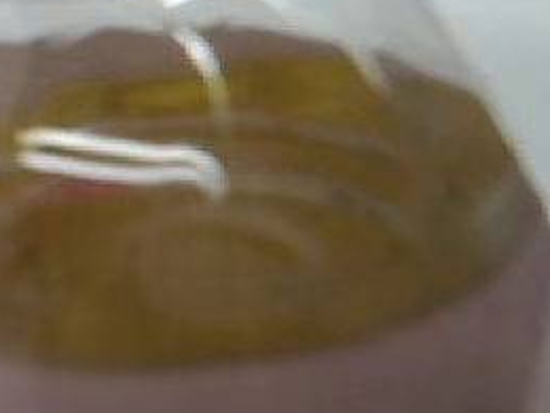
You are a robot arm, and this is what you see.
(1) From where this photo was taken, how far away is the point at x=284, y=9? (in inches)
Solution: 19.6 inches
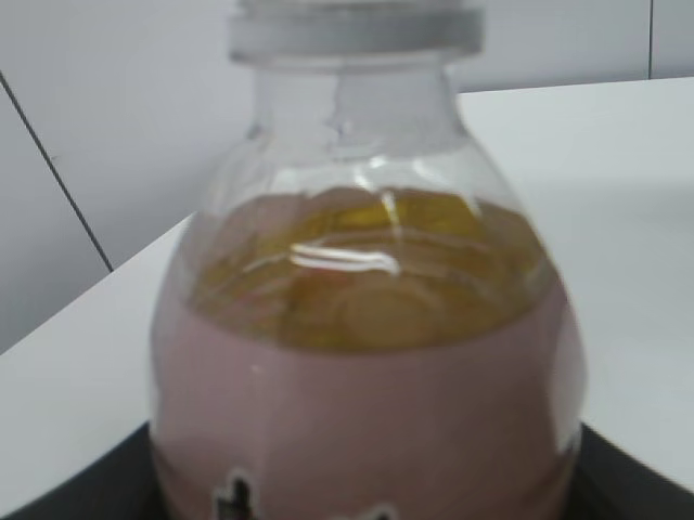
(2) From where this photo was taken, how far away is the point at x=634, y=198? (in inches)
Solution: 15.0 inches
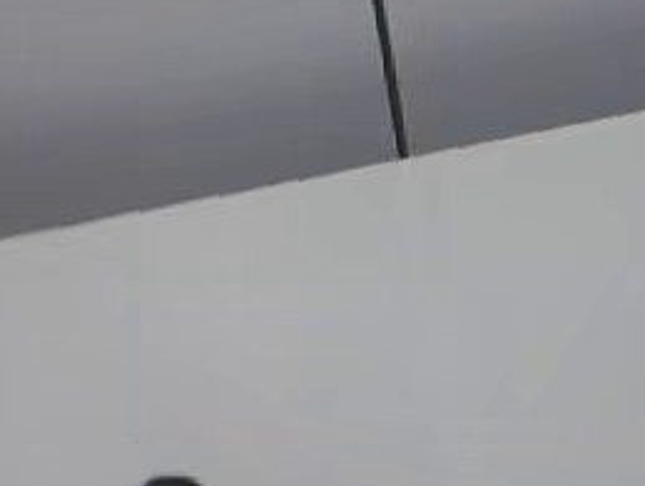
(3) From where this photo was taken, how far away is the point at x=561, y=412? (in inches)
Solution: 19.7 inches
